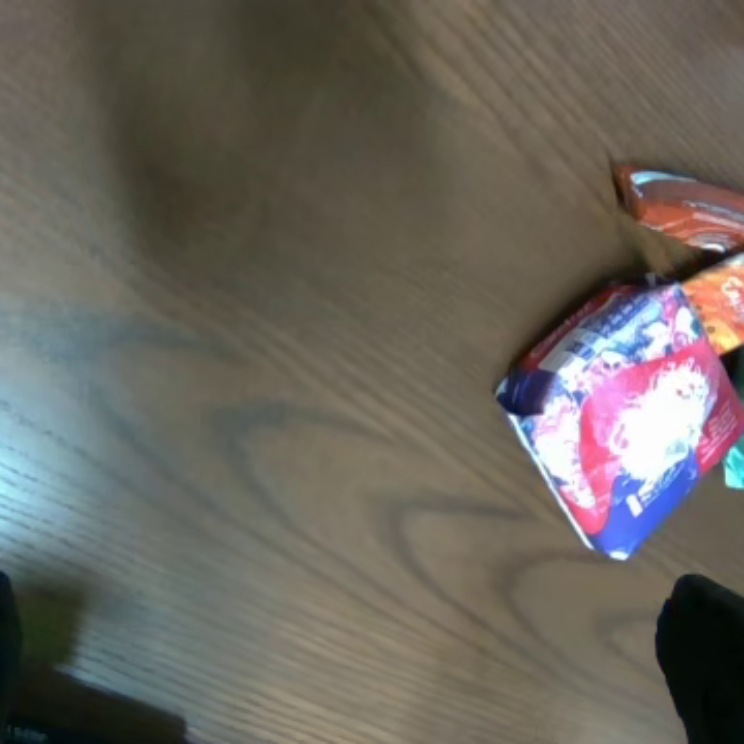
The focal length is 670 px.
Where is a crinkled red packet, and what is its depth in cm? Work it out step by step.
Position in the image: (707, 215)
Edge pixels: (702, 247), (721, 188)
Span in pixels = √((721 - 702)² + (247 - 188)²) = 62 px
Real span ≈ 3.8 cm
Distance = focal length · real span / span in pixels = 670 · 3.8 / 62 = 41.1 cm
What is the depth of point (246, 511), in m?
0.362
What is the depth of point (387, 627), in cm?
40.1
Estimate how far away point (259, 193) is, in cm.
34.6
